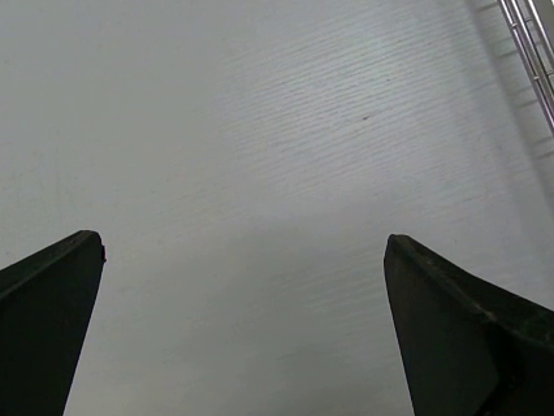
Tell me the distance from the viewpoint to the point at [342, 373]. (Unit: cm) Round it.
Looks like 30 centimeters.

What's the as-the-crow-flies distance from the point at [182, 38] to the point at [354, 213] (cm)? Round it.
Straight line: 16 centimeters.

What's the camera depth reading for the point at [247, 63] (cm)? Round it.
That's 31 centimeters.

